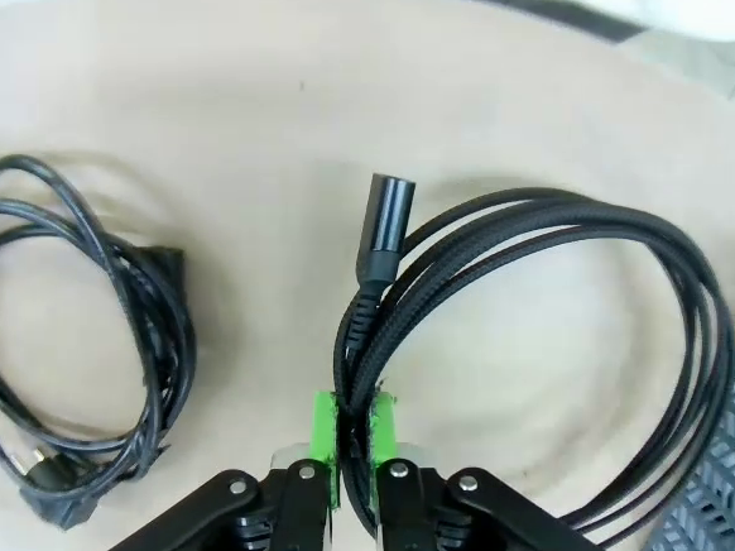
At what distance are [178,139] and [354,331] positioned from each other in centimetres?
10.6

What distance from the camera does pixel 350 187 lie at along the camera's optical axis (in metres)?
0.174

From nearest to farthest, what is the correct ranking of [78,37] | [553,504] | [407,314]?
[407,314] < [78,37] < [553,504]

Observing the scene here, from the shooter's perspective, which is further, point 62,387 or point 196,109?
point 62,387

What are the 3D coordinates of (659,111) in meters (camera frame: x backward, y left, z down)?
(-0.168, -0.132, -0.075)

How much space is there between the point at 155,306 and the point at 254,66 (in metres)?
0.100

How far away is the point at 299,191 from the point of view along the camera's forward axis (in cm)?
17.4

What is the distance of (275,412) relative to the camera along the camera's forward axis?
0.646 ft

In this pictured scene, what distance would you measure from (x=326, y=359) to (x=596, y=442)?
147 millimetres

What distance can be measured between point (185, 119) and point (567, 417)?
0.219 meters

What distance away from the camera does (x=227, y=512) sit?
8.5cm

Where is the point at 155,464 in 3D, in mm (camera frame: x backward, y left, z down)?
(-203, 109, 96)

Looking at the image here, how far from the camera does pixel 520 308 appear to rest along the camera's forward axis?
188mm

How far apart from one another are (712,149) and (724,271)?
0.207 ft

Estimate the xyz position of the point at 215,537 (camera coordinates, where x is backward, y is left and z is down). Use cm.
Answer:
(-8.2, 3.2, 5.6)

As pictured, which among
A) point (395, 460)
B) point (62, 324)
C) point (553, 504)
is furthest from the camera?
point (553, 504)

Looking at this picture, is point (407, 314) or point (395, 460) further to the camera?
point (407, 314)

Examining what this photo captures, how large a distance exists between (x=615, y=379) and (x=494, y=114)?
0.138 m

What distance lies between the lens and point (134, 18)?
0.153 metres

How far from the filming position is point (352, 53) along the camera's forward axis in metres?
0.161

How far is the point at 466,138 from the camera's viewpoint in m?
0.171

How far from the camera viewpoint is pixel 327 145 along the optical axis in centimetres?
17.0

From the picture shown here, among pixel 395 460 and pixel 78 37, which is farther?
pixel 78 37
